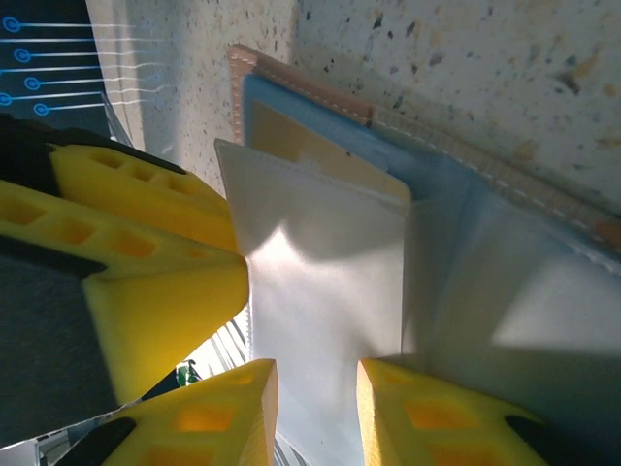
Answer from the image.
Operator: Could you check which is nearer to the camera, the spot at (100, 161) or the spot at (163, 22)? Answer in JSON.
Robot: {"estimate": "spot at (100, 161)"}
Operator: Of the two, the spot at (287, 209) and the spot at (267, 52), which is closest to the camera? Answer in JSON.
Robot: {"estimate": "spot at (287, 209)"}
Operator: Between the spot at (305, 37) and the spot at (459, 206), what's closest to the camera? Answer in JSON.
Robot: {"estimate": "spot at (459, 206)"}
Operator: distance camera the spot at (105, 233)
(Unit: centimeters) Answer in JSON.
Robot: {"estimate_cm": 8.5}
